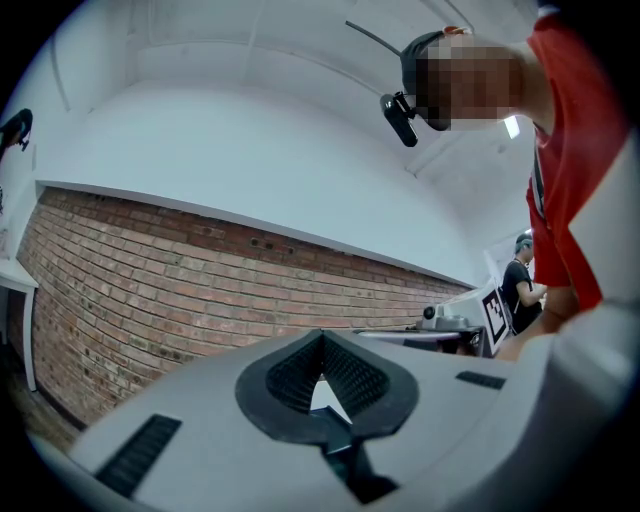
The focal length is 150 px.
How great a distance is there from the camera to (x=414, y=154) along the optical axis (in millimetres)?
1746

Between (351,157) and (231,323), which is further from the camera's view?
(351,157)

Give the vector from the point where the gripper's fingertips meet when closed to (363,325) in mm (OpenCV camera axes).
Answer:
(253, 370, 739)

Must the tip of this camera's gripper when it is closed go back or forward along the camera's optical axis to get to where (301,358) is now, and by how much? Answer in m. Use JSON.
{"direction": "back", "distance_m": 0.024}

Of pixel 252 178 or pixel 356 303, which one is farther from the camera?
pixel 356 303

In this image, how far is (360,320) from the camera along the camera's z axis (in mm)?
852

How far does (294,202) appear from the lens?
75.4 centimetres

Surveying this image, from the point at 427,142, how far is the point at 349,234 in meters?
2.070

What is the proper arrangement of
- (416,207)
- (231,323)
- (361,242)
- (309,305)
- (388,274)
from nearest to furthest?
(231,323) < (309,305) < (361,242) < (388,274) < (416,207)

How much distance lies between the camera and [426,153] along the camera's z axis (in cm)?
139.3

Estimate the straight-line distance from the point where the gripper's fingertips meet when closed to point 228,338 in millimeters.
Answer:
668

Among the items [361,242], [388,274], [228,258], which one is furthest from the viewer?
[388,274]

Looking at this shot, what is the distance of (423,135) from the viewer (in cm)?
146.1

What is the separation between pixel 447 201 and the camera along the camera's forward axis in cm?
220.8

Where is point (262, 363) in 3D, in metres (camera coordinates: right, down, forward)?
(-0.029, 0.054, 0.064)

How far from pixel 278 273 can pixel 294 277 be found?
0.085m

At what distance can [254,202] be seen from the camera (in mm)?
656

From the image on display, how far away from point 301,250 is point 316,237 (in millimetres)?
126

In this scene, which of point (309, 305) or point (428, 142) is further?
point (428, 142)

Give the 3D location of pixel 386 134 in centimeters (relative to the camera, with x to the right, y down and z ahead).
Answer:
(86.0, -158.1, 156.2)

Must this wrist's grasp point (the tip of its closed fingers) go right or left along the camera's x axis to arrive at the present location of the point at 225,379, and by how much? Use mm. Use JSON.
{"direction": "left", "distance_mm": 47}

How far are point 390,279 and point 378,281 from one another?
134 millimetres

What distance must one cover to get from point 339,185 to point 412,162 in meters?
1.400

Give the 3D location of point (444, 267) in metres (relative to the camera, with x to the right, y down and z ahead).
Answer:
(1.272, 0.121, 1.293)

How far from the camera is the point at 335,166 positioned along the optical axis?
1017 mm

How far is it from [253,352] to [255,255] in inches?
27.74

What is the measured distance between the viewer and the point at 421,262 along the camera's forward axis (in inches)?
43.48
